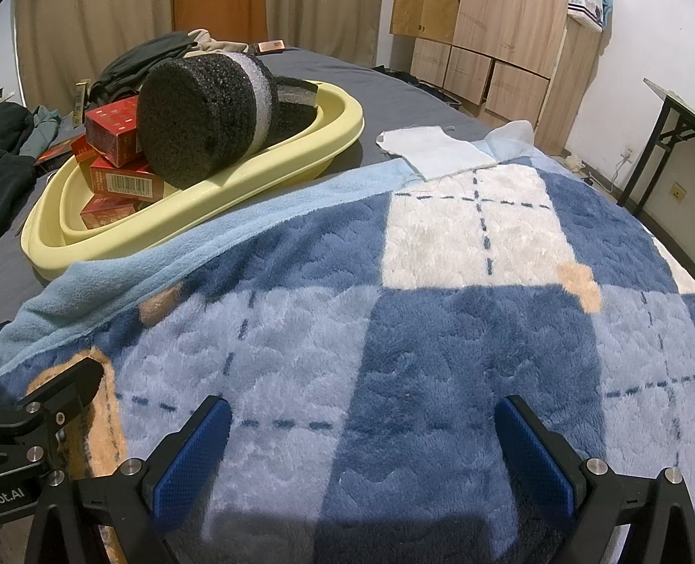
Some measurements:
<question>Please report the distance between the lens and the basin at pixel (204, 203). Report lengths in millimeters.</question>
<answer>Around 167 millimeters.</answer>
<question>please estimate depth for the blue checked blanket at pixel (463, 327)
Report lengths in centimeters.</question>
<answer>Around 12.4 centimeters.</answer>
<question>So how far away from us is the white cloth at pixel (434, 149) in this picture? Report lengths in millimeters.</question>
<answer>Around 227 millimeters.</answer>
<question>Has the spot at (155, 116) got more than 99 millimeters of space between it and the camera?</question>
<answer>Yep.</answer>
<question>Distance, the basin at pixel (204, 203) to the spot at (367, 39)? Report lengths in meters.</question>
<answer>Around 2.218 meters.</answer>
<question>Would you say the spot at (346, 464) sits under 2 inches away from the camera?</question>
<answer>Nope.</answer>
